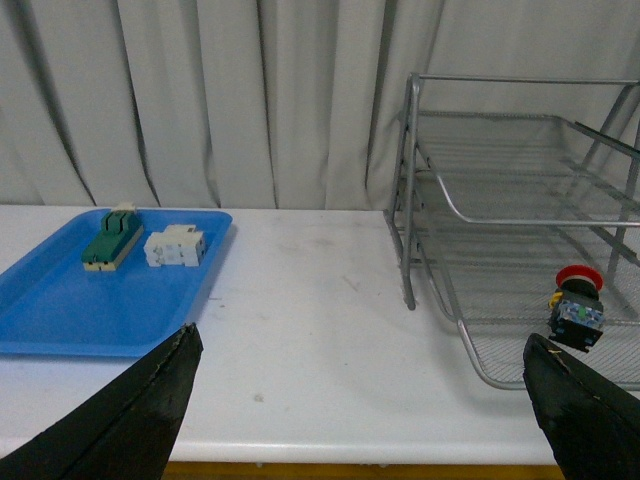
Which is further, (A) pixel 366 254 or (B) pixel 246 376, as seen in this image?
(A) pixel 366 254

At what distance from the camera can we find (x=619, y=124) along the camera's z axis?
0.584m

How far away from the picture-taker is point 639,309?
498 mm

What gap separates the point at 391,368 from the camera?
42.4cm

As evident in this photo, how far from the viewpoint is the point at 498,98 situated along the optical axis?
619mm

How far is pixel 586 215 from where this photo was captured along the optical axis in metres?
0.544

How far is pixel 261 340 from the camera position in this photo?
0.456 metres

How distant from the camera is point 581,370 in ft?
0.268

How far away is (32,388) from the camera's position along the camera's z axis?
0.399 metres

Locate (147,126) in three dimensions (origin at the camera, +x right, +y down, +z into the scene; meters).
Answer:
(-0.278, -0.192, 0.640)

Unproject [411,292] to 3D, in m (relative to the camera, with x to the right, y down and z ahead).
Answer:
(0.118, 0.060, 0.515)

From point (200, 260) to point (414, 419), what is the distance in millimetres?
359

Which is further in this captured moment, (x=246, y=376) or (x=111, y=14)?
(x=111, y=14)

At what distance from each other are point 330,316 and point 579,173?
1.477ft

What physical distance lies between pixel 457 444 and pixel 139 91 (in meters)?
0.629

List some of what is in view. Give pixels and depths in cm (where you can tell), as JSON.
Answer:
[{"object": "white block", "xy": [176, 248], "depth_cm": 55.6}, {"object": "green-topped block", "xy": [110, 237], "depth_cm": 58.0}, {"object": "flat blue tray", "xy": [100, 311]}]

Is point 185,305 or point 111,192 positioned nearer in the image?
point 185,305

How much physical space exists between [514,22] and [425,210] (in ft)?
1.085
